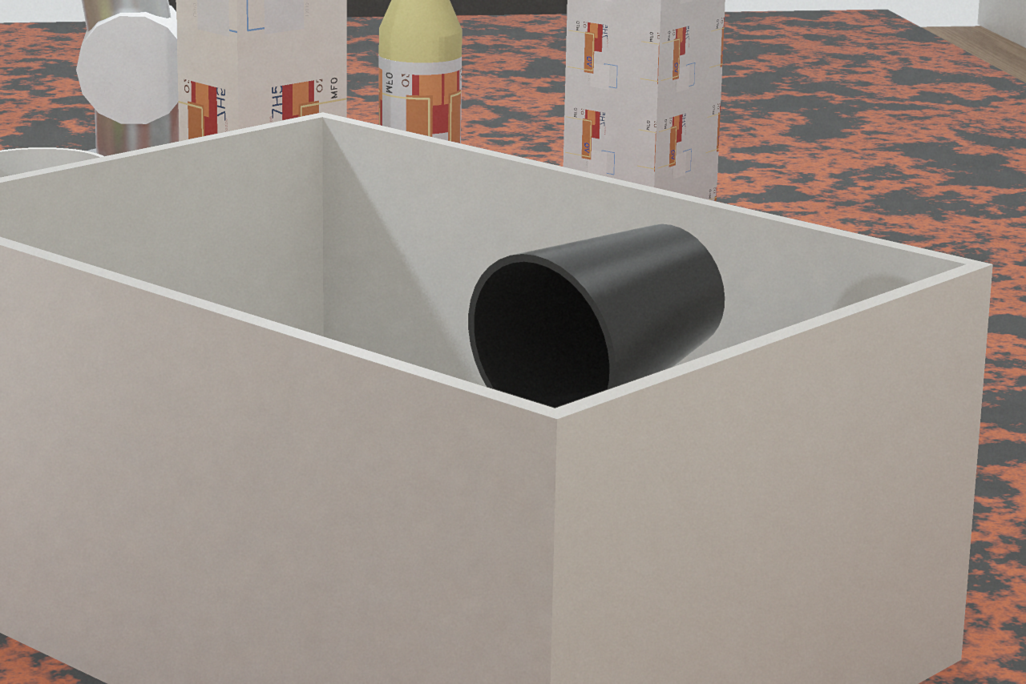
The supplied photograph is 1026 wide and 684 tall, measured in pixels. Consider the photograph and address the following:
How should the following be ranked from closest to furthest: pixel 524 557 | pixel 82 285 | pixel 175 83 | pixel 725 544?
pixel 524 557, pixel 725 544, pixel 82 285, pixel 175 83

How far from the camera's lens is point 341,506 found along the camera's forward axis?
87.4cm

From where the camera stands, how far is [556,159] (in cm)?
186.7

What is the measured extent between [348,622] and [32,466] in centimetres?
18.1

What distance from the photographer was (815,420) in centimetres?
90.8

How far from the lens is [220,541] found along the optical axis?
0.925 m

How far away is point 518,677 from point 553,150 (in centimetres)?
109.4

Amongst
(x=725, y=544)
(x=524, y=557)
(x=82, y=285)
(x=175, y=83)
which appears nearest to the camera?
(x=524, y=557)

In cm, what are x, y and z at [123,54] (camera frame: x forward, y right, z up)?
(163.3, -25.6, 18.9)

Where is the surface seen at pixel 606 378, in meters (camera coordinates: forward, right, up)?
(0.975, 0.037, -0.014)

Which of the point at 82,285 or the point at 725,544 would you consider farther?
the point at 82,285

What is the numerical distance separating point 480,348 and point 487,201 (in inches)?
7.89

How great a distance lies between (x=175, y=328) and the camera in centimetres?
91.6

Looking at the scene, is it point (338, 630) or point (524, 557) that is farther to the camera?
point (338, 630)

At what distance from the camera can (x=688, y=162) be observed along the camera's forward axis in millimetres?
1565

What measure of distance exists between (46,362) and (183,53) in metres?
0.670

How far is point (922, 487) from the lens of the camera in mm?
975

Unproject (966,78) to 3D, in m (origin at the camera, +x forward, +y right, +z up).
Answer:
(2.192, 0.399, 0.232)

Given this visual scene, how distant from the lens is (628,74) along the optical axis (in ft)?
5.019

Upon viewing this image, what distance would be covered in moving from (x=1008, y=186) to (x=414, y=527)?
3.465 ft

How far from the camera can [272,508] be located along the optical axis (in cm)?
90.0

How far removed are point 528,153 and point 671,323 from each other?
955 mm
